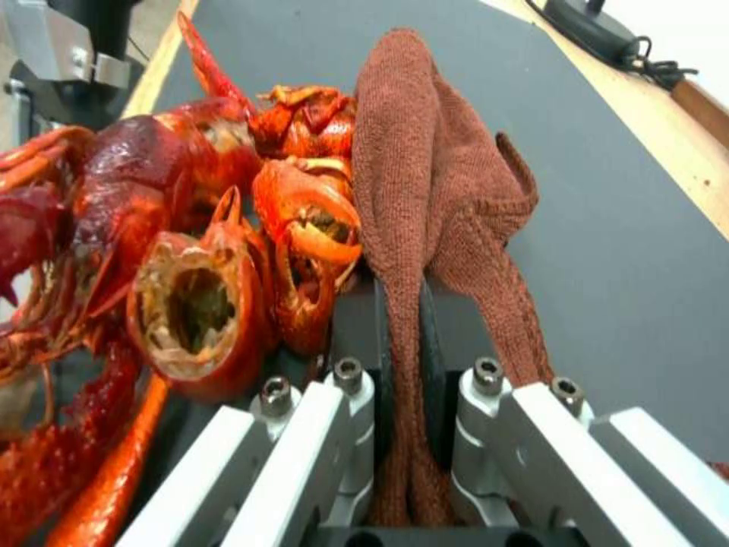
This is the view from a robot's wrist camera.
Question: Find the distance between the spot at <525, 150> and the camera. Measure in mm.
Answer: 267mm

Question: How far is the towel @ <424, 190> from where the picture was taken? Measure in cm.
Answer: 13.3cm

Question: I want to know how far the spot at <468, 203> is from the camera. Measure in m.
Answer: 0.143m

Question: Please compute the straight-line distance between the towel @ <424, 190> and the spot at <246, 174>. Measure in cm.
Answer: 7.0cm

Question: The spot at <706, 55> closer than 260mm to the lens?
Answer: No

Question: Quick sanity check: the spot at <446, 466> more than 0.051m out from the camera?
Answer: Yes

